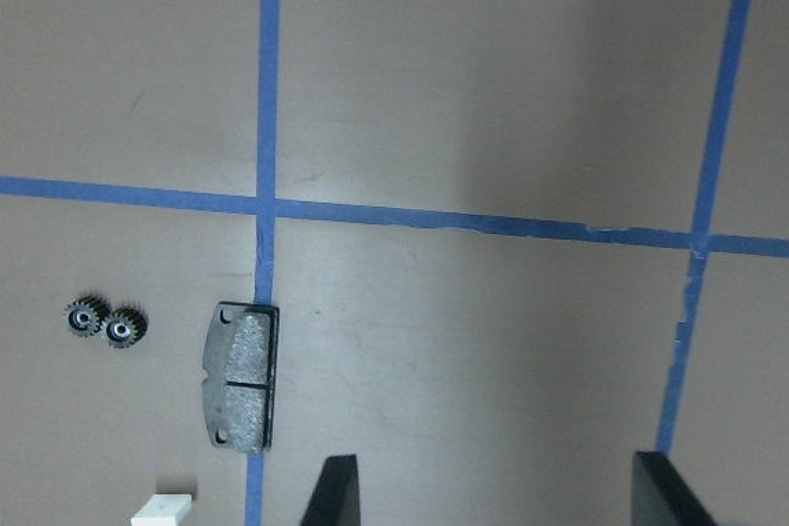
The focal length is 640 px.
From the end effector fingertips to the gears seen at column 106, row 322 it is 28.3 cm.
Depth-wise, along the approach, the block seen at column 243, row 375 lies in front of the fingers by 20.1 cm.
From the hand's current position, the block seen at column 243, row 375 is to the left.
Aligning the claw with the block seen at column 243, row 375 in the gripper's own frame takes 12.9 cm left and 3.5 cm down.
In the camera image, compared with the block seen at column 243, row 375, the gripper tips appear lower.
